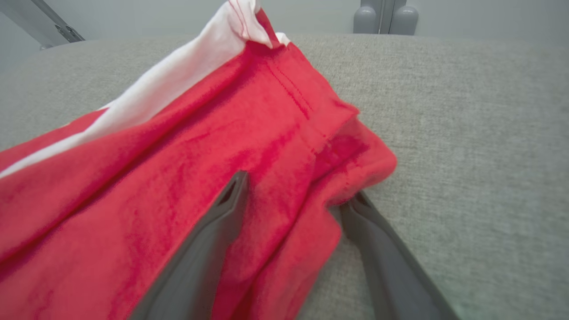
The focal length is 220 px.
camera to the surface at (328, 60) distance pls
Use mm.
161 millimetres

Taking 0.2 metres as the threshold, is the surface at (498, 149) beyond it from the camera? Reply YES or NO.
NO

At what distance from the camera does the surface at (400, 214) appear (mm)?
93 millimetres

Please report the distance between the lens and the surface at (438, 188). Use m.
0.096 metres

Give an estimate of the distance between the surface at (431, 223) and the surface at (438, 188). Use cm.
1.7 centimetres

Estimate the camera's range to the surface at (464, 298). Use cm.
7.5 centimetres

